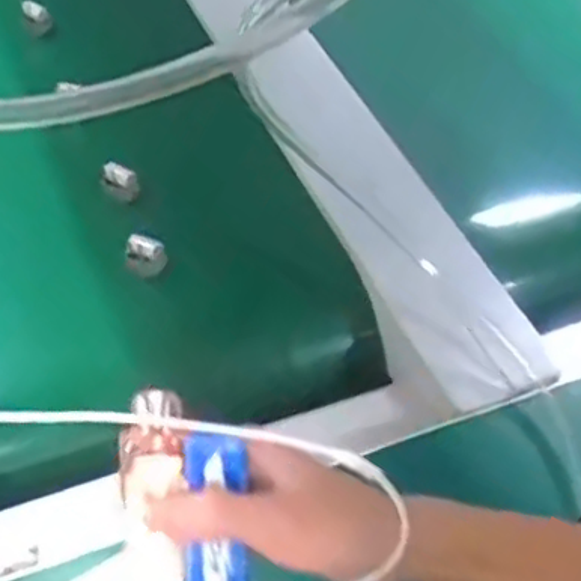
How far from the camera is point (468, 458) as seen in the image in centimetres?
52.2

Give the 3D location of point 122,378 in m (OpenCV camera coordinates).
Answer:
(-0.115, 0.060, 0.593)

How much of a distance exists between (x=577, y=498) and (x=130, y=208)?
14.62 inches

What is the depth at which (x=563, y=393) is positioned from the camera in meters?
0.537

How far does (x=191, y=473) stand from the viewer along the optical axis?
0.340m

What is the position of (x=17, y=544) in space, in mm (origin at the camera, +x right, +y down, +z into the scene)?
(-155, 144, 482)

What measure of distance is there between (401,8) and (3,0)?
0.369 meters

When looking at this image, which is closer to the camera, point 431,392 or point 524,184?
point 431,392

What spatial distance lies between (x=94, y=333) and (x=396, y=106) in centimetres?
44.8

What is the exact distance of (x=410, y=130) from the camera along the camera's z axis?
0.922m

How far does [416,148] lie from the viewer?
3.052 feet

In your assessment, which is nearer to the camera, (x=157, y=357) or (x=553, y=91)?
(x=157, y=357)

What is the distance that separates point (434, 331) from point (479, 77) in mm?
364

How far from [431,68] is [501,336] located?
381 millimetres

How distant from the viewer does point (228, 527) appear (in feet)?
1.079

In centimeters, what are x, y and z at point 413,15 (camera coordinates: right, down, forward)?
(11.3, -25.2, 85.0)

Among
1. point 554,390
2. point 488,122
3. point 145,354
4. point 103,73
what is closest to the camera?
point 554,390

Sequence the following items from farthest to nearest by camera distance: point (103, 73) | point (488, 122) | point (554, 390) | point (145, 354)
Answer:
point (488, 122)
point (103, 73)
point (145, 354)
point (554, 390)

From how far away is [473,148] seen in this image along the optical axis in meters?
0.899

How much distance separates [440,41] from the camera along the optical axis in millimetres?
852

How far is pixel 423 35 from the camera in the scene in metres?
0.855

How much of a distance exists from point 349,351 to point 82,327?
0.189 m

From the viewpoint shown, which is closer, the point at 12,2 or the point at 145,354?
the point at 145,354
